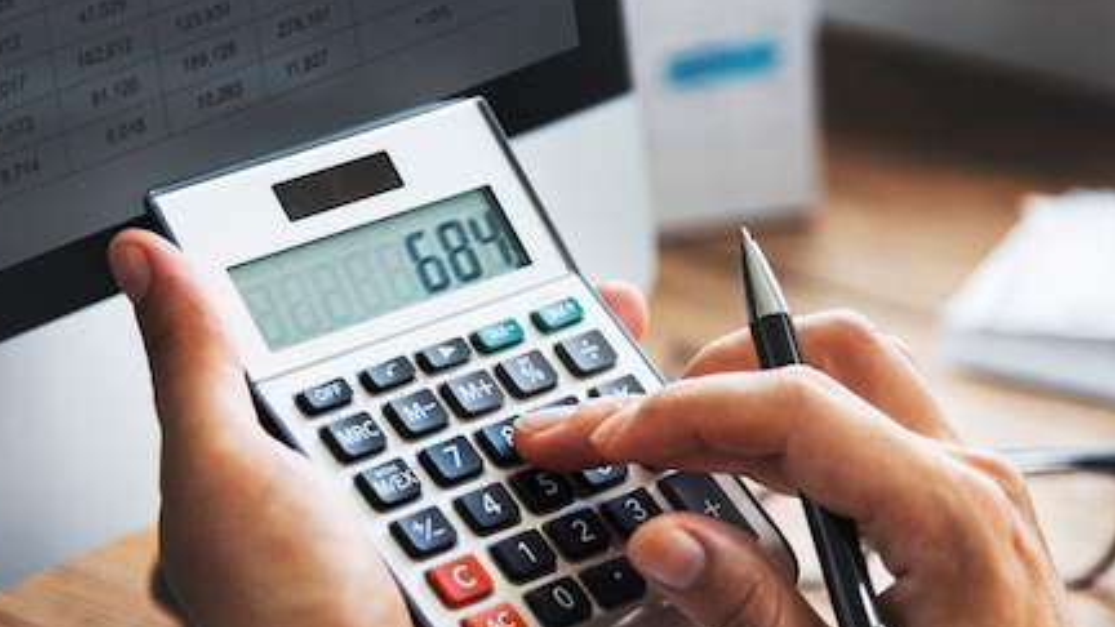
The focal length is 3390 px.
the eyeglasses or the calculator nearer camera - The calculator.
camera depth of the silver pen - 773 mm.
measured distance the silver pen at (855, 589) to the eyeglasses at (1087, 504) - 297 mm.
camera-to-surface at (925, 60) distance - 1348 mm.
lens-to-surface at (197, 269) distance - 825 mm.
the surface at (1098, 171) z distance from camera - 1248 mm.
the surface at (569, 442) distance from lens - 810 mm.
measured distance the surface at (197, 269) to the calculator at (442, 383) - 66 mm.
